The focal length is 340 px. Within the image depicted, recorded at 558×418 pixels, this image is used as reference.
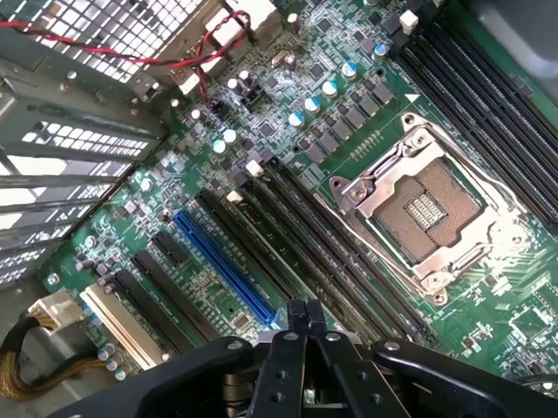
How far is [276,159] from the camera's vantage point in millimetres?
201

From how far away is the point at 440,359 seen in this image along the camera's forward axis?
9.6cm

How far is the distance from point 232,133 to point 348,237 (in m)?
0.095

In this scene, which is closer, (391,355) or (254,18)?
(391,355)

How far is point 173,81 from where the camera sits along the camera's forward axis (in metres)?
0.208

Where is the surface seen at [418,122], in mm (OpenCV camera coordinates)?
(81, -53, 198)

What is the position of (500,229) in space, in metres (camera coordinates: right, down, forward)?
(0.127, 0.009, 0.195)

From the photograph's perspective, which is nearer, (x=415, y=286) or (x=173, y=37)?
(x=173, y=37)

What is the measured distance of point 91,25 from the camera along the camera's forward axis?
0.451 ft

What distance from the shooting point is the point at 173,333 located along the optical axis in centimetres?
22.8

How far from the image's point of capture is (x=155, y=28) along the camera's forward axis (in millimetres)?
166

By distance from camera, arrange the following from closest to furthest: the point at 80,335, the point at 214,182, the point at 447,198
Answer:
the point at 447,198
the point at 214,182
the point at 80,335

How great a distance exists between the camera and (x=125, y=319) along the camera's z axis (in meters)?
0.229

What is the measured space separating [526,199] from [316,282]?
12.9cm

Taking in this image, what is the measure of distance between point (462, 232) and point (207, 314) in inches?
6.61

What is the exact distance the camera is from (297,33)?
0.205 meters

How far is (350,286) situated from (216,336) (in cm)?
9.4

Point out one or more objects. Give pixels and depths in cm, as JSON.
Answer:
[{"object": "metal-framed processor socket", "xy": [427, 210], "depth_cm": 20.2}]
